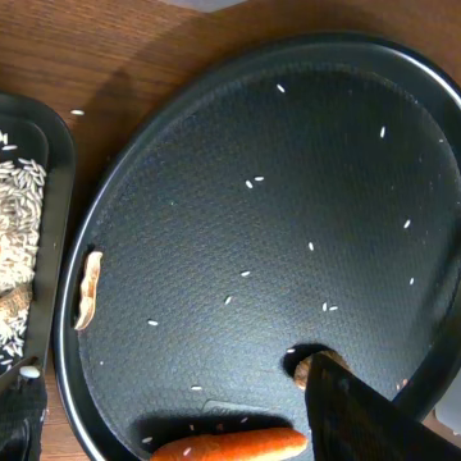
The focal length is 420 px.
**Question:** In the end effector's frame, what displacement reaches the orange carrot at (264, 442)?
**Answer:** 6.5cm to the right, 20.6cm down, 13.9cm forward

